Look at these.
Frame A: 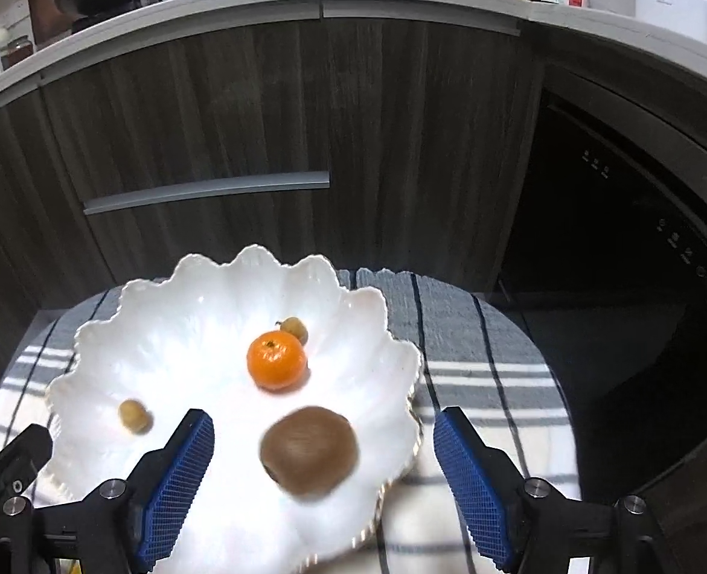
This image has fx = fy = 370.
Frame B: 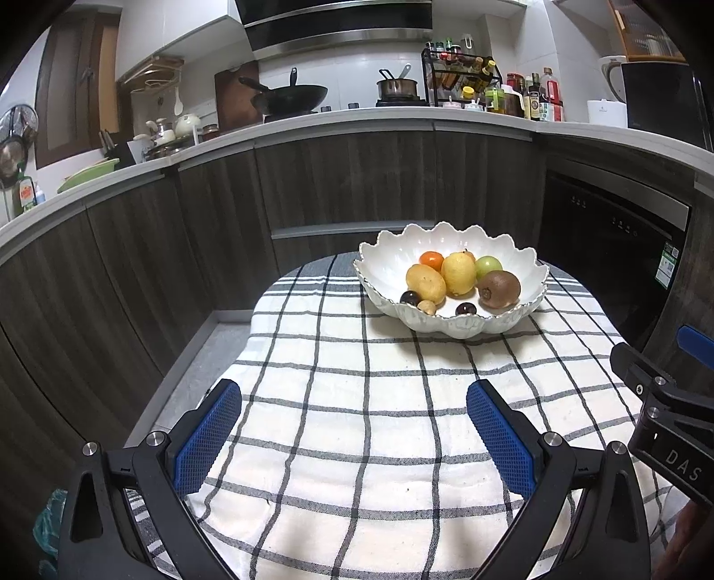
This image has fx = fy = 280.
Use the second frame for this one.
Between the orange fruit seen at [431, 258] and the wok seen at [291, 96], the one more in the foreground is the orange fruit.
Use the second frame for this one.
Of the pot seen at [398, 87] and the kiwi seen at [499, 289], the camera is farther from the pot.
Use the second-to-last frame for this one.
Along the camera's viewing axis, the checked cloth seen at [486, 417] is twenty-eight centimetres out.
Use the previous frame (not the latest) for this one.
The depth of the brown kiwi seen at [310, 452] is twenty-one centimetres.
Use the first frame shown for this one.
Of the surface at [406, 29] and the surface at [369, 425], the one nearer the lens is the surface at [369, 425].
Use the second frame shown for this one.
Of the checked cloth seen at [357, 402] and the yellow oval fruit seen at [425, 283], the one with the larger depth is the yellow oval fruit.
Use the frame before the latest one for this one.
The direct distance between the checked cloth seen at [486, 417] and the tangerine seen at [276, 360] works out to eighteen centimetres.
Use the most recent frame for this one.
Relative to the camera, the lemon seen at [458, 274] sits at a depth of thirty-six centimetres.
